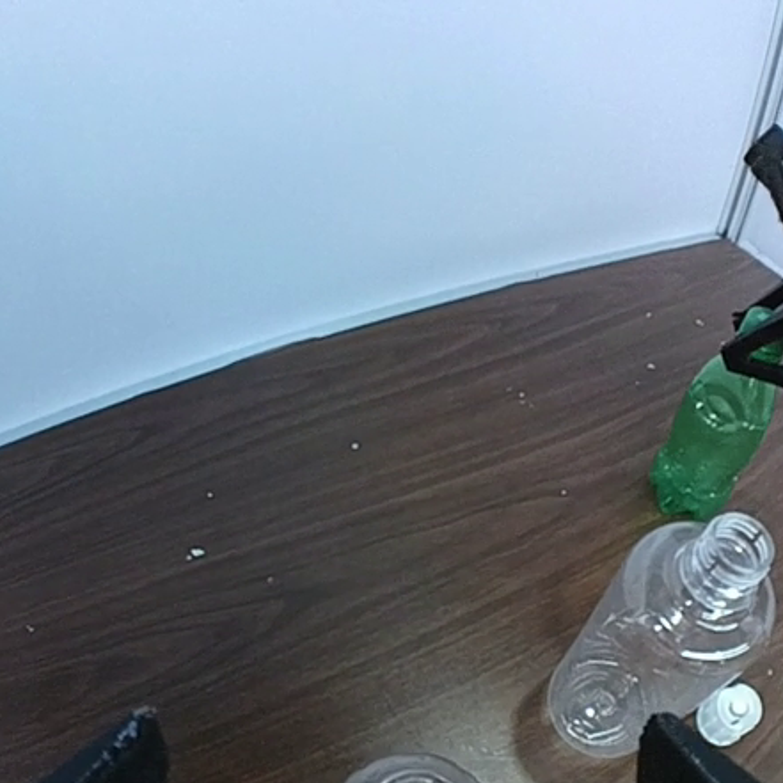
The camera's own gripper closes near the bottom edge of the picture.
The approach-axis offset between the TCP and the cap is 13 centimeters.
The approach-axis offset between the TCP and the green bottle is 24 centimeters.
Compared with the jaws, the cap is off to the right.
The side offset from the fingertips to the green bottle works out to 20 centimeters right.
